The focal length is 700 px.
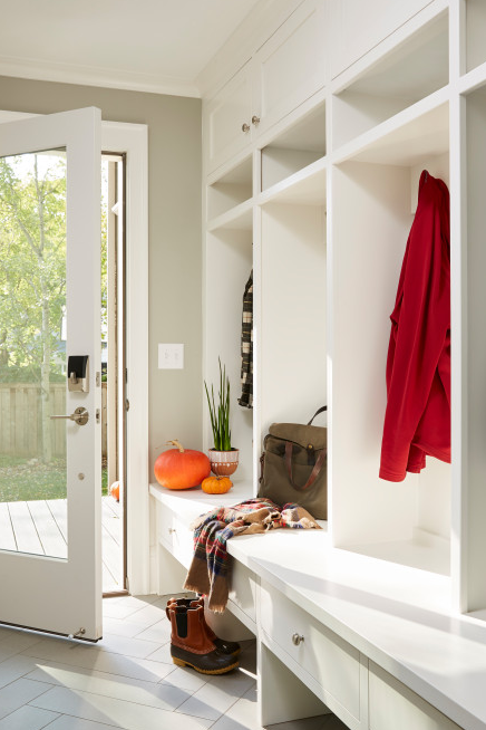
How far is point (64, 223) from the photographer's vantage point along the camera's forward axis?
288 centimetres

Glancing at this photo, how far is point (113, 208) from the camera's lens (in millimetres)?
4734

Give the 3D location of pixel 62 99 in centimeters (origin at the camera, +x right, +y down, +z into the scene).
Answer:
(-87, -128, 337)

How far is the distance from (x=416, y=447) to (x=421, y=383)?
0.21m

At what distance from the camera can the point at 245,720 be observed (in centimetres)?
221

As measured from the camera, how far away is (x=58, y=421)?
115 inches

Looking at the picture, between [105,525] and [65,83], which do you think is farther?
[105,525]

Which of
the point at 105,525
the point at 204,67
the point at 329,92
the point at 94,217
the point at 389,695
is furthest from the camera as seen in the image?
the point at 105,525

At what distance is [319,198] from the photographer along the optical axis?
2.79m

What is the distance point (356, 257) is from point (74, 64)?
187cm

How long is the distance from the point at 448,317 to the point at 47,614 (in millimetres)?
2006

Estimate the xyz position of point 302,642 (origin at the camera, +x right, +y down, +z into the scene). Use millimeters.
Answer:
(159, 739, 1872)

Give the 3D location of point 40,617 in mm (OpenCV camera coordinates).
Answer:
(-827, 1033, 2887)

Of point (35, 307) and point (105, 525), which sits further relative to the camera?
point (105, 525)

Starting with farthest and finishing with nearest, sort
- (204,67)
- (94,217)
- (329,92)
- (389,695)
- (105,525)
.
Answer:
(105,525), (204,67), (94,217), (329,92), (389,695)

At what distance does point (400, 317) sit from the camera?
211 centimetres

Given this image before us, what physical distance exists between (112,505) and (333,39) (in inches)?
159

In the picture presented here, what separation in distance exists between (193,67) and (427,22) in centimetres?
184

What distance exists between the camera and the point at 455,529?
1648mm

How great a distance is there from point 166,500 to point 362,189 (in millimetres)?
1655

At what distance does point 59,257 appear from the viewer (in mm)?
2906

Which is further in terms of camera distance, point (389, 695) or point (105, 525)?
point (105, 525)

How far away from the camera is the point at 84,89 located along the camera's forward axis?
3.40m
